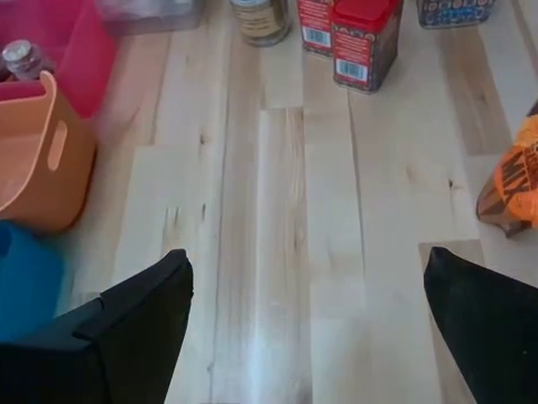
If the gripper swept sideways toward the red pack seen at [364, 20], which of its sides, right or left, would the gripper reach first, as seen from the camera?
=> Left
Which edge of the photo, right or left, is the red pack nearer to?
=> Right
